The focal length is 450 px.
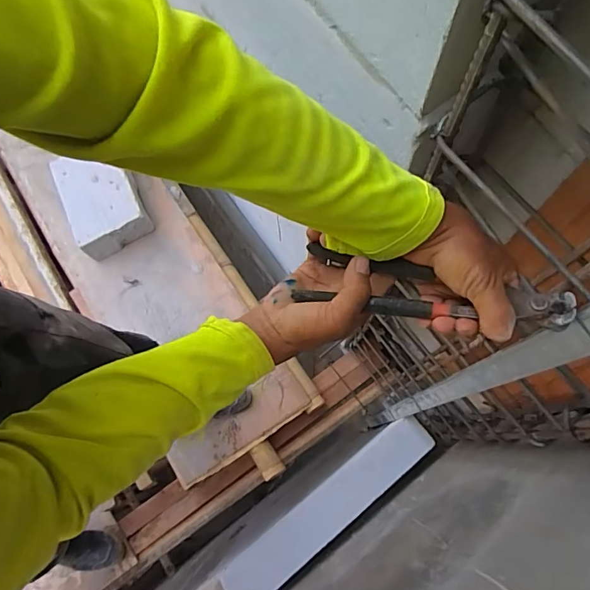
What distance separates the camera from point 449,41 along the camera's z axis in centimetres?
34.2

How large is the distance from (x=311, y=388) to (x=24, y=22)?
1098 millimetres

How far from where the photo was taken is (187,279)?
4.498ft

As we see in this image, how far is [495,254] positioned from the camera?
1.171ft

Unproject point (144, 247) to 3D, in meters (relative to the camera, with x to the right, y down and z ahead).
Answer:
(-0.462, -0.145, 1.409)

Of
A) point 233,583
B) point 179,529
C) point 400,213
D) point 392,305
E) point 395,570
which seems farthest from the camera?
point 179,529

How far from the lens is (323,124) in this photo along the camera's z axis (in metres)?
0.289

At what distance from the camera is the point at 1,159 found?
1607 millimetres

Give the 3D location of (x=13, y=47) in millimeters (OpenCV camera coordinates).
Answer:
(-115, -101, 192)

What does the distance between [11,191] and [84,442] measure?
151.3cm

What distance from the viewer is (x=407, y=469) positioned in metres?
1.088

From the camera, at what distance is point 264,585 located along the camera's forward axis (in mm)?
993

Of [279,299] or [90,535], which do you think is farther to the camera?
[90,535]

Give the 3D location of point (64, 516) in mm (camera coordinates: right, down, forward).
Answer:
(-158, 152, 308)

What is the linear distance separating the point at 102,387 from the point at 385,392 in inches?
40.20

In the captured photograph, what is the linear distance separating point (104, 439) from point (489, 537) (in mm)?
463

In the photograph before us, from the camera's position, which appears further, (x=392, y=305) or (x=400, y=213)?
(x=392, y=305)

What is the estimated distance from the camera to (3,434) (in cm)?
30.8

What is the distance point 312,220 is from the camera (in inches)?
13.39

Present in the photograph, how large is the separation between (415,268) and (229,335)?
0.171m

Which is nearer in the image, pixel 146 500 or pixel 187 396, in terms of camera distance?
pixel 187 396

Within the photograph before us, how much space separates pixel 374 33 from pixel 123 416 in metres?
0.386

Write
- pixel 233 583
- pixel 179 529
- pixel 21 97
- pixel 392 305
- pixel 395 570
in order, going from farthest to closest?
pixel 179 529 → pixel 233 583 → pixel 395 570 → pixel 392 305 → pixel 21 97
